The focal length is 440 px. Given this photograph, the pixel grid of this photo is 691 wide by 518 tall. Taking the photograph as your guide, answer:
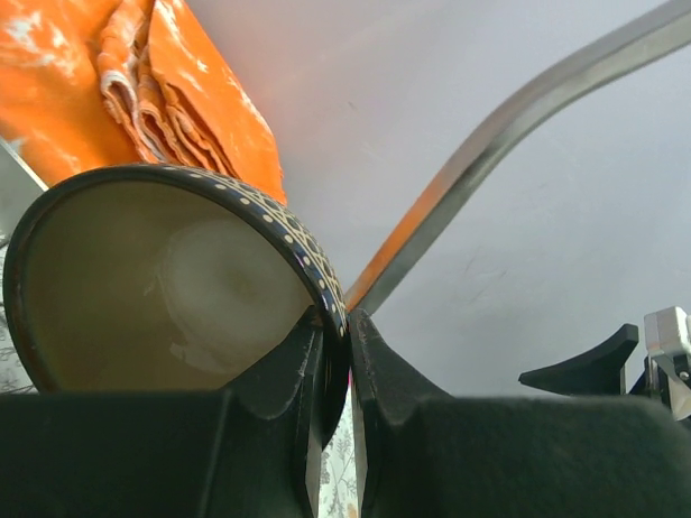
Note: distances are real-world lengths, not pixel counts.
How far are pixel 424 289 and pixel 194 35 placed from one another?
0.40 m

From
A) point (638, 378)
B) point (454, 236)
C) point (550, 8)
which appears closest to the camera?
point (638, 378)

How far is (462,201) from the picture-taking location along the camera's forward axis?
16.1 centimetres

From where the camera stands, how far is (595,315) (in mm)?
592

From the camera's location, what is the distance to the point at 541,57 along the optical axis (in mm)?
464

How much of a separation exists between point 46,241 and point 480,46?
1.509 ft

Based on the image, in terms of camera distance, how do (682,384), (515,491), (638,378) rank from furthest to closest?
(638,378) > (682,384) > (515,491)

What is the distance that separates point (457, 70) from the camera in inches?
18.68

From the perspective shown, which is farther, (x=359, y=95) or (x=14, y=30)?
(x=359, y=95)

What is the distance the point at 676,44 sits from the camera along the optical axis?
0.421ft

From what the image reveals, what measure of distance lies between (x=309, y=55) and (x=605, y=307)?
1.617ft

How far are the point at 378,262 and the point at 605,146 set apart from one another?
1.427 ft

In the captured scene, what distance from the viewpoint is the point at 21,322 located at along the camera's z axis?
140 mm

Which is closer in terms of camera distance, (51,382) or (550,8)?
(51,382)

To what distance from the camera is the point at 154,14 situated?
367mm

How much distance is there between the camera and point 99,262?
150mm

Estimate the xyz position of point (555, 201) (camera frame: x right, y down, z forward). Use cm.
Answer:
(25.1, -6.9, 52.5)

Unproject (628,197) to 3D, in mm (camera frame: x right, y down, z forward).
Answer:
(332, -71, 514)

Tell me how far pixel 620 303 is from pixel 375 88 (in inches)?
16.71

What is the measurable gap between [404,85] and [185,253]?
393 mm

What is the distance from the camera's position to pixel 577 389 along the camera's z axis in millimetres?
427

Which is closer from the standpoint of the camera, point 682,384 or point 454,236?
point 682,384

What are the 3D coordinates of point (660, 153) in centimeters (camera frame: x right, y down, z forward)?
(35.0, -11.8, 48.8)
